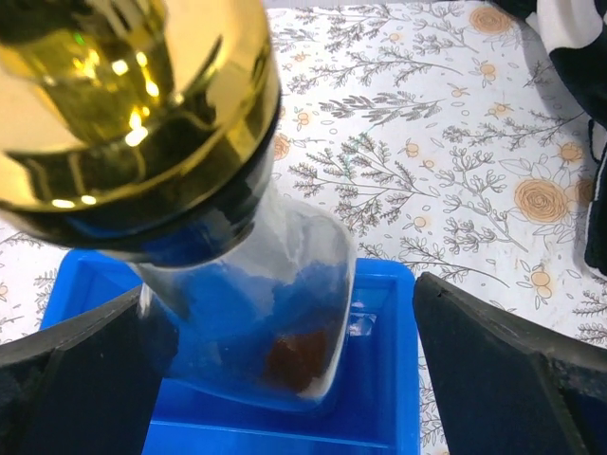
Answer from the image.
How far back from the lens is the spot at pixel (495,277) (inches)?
11.7 inches.
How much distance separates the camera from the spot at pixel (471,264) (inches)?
11.9 inches.
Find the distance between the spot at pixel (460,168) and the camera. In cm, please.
33.8 centimeters.
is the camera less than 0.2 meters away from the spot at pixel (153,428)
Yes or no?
No.
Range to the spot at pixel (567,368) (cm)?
6.5 centimeters.
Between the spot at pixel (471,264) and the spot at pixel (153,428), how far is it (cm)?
24.9 centimeters.
